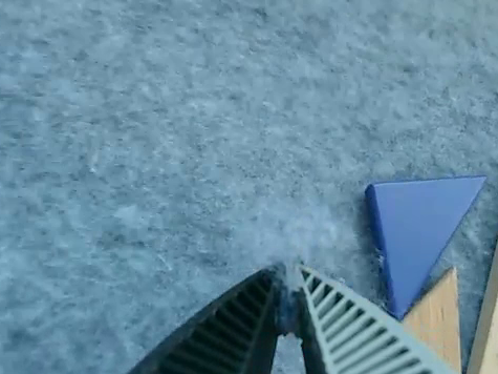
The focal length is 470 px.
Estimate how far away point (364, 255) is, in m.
0.17
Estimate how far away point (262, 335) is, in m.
0.10
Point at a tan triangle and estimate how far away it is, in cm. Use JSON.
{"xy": [432, 320], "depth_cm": 15.4}
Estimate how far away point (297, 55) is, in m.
0.18
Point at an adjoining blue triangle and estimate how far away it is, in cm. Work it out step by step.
Location: (416, 215)
Edge pixels: (368, 206), (443, 249)
Size in the image = sqrt((443 - 368)**2 + (249 - 206)**2) = 86 px
Physical size ~ 2.9 cm
Depth = focal length * physical size / size in the image = 470 * 2.9 / 86 = 15.8 cm
